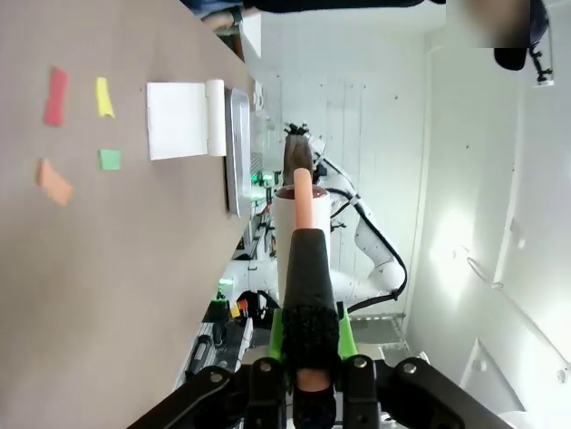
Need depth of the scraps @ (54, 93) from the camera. Approx. 21.0 cm
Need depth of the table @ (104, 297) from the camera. Approx. 29.2 cm
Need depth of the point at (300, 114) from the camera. Approx. 378.4 cm
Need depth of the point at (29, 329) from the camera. Approx. 17.9 cm
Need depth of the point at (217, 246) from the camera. Approx. 77.0 cm
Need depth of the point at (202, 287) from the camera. Approx. 64.1 cm
